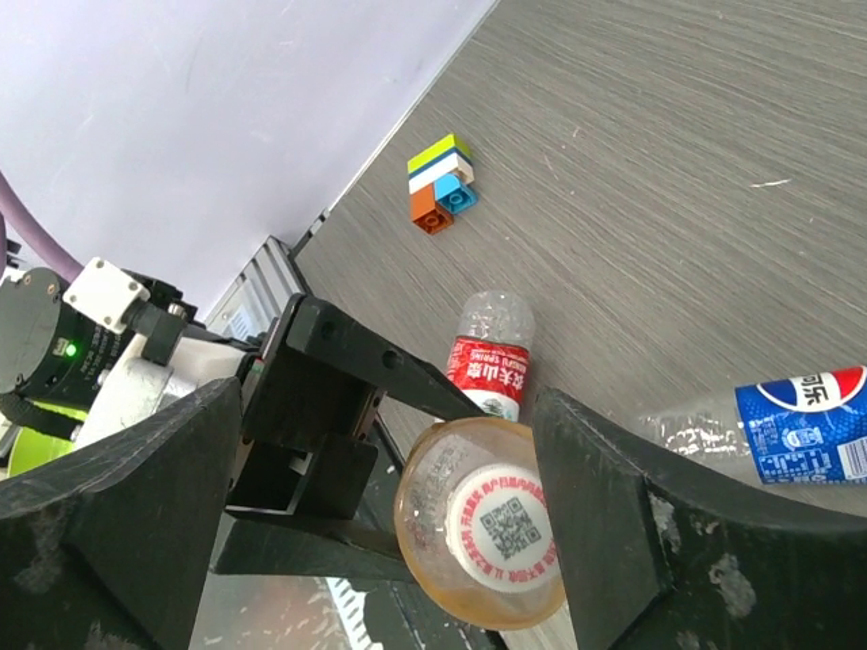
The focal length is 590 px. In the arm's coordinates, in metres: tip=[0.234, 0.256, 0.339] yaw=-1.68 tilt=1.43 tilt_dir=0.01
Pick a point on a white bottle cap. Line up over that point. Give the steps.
White bottle cap: at (500, 545)
Spot straight below the gripper: (486, 440)
Error right in the picture ≈ 0.017 m
Error up in the picture ≈ -0.035 m
Picture right, in the arm's axes = (cos(yaw), sin(yaw)) = (cos(-1.68), sin(-1.68)) = (-0.109, -0.994)
Picture up, in the arm's axes = (-sin(yaw), cos(yaw)) = (0.994, -0.109)
Move = error right * picture right + error up * picture up = 0.017 * (-0.109, -0.994) + (-0.035) * (0.994, -0.109) = (-0.037, -0.013) m
Target = tip + move = (0.234, 0.256) + (-0.037, -0.013) = (0.197, 0.243) m
Distance to move = sqrt((-0.037)^2 + (-0.013)^2) = 0.039 m
Lined up already (within 0.02 m)? 0.039 >= 0.02, so no
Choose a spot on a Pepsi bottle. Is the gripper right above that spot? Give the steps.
Pepsi bottle: at (863, 423)
Spot straight below the gripper: (486, 440)
Error right in the picture ≈ 0.094 m
Error up in the picture ≈ 0.044 m
Picture right, in the arm's axes = (cos(yaw), sin(yaw)) = (cos(-1.68), sin(-1.68)) = (-0.109, -0.994)
Picture up, in the arm's axes = (-sin(yaw), cos(yaw)) = (0.994, -0.109)
Move = error right * picture right + error up * picture up = 0.094 * (-0.109, -0.994) + 0.044 * (0.994, -0.109) = (0.033, -0.098) m
Target = tip + move = (0.234, 0.256) + (0.033, -0.098) = (0.267, 0.158) m
Distance to move = sqrt(0.033^2 + (-0.098)^2) = 0.103 m
Lined up (within 0.02 m)? 0.103 >= 0.02, so no
